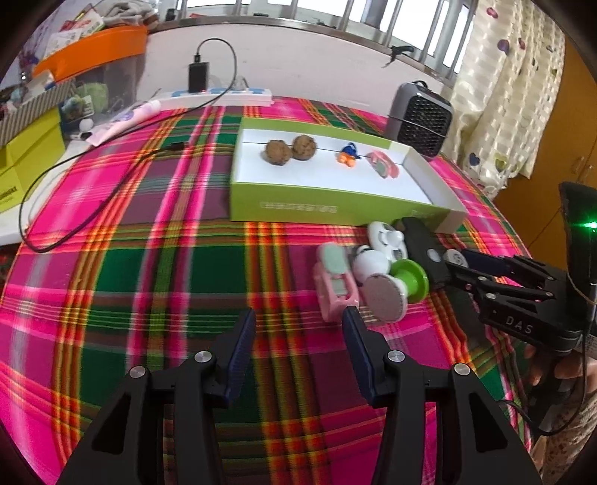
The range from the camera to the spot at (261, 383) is 10.5 cm.
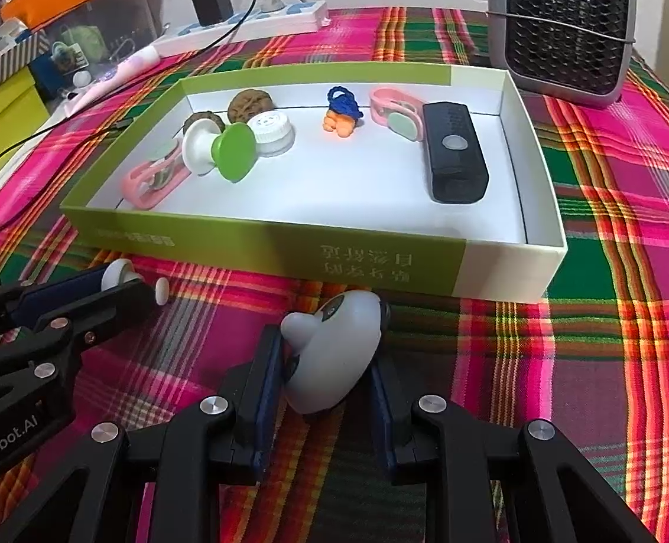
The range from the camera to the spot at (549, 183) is 12.2 cm.
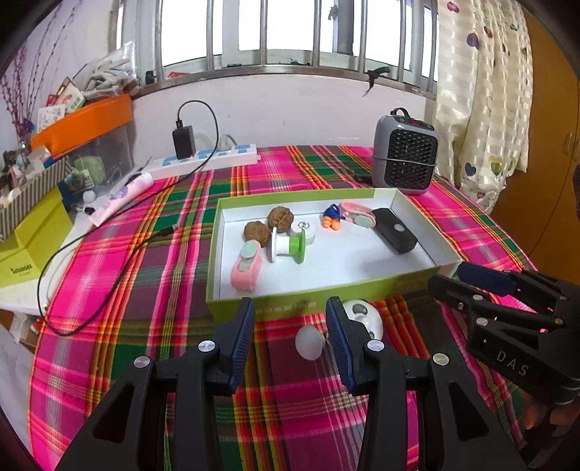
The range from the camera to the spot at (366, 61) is 46.3 cm.
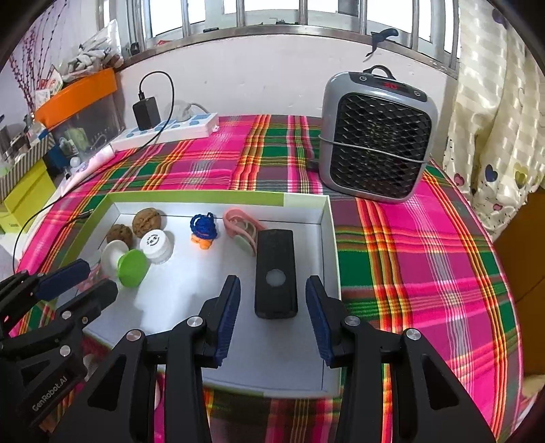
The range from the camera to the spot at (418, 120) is 13.3 cm.
